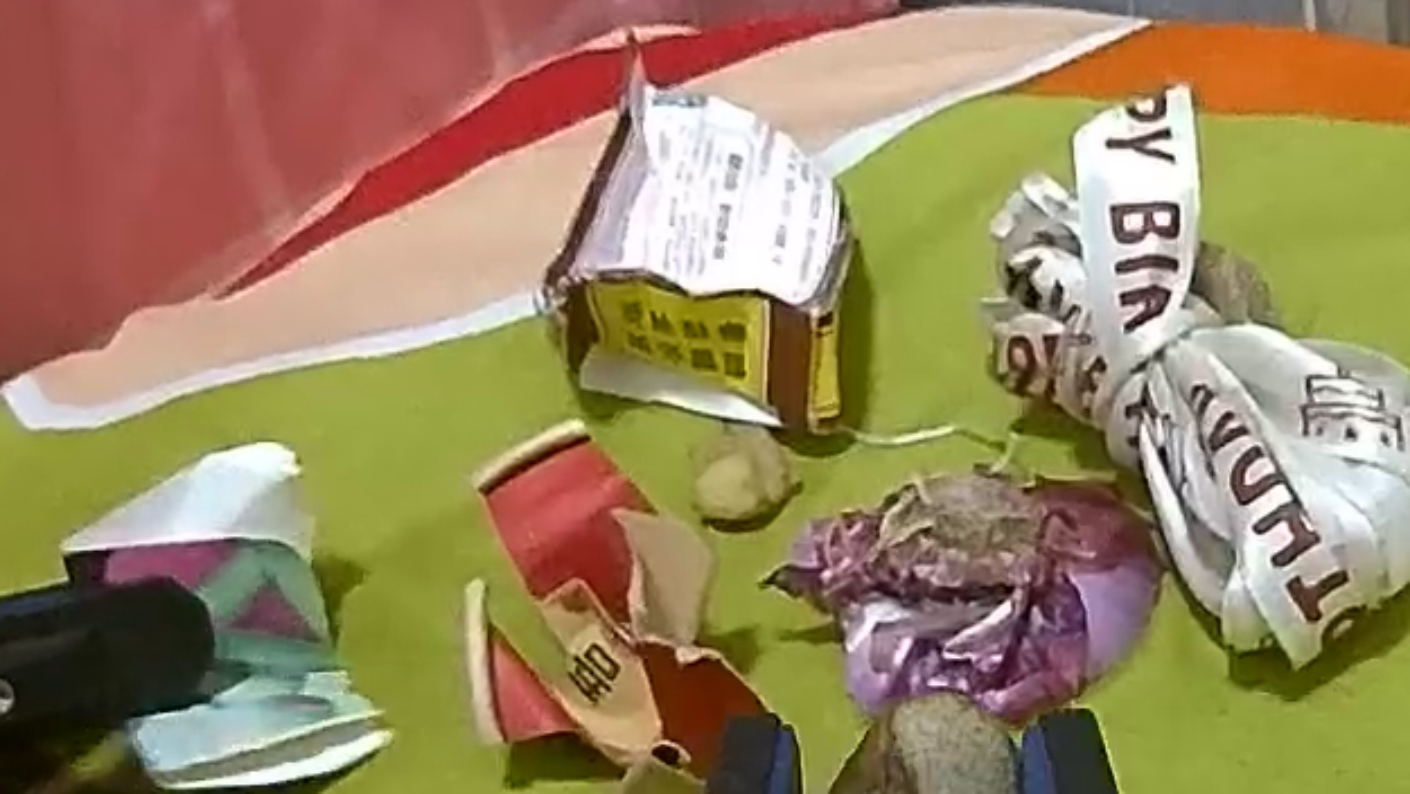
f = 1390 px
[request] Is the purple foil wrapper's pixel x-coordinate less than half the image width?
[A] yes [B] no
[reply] B
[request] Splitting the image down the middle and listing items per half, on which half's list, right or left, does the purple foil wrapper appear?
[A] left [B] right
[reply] B
